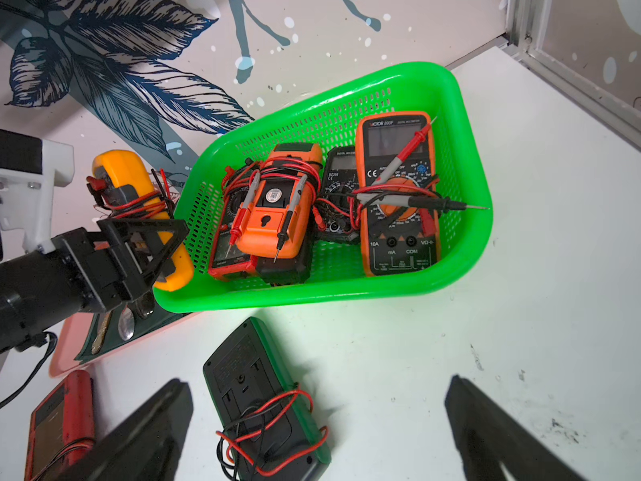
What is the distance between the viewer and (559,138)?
1.016ft

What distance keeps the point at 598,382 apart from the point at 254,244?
317mm

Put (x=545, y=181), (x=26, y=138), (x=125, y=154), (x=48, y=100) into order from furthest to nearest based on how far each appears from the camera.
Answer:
(x=48, y=100)
(x=545, y=181)
(x=125, y=154)
(x=26, y=138)

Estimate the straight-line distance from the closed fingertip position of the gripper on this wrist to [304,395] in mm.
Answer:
200

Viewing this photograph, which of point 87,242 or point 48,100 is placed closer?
point 87,242

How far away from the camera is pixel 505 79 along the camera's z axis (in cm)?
37.8

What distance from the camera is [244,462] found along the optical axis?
0.26 m

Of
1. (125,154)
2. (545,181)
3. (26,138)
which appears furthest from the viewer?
(545,181)

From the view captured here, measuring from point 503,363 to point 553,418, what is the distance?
1.72 inches

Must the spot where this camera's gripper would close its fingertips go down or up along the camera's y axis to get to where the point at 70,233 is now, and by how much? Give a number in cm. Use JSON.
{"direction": "up", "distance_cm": 5.5}

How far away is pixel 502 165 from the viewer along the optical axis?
32.3 cm

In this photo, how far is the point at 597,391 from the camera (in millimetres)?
209

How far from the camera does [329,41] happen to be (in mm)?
434

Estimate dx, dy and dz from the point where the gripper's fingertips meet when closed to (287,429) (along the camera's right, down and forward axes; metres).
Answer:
(-0.030, 0.116, 0.159)

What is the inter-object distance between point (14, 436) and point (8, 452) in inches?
0.82

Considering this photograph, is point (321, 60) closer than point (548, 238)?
No

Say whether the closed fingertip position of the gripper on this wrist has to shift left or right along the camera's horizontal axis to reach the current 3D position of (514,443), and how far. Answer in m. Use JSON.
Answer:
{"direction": "right", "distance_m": 0.049}

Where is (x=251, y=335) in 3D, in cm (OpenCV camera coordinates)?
(-8.3, 10.6, 32.3)

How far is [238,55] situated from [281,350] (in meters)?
0.41

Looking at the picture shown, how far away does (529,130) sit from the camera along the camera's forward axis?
1.080ft

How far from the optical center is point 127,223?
0.23 m

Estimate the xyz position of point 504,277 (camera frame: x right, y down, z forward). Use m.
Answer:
(0.180, 0.034, 0.269)

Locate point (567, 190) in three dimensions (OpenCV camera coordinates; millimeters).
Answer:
(254, -48, 282)

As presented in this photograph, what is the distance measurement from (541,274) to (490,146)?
163mm

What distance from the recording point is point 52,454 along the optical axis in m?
0.34

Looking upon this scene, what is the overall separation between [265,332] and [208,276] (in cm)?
10.7

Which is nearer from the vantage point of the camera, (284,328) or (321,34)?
(284,328)
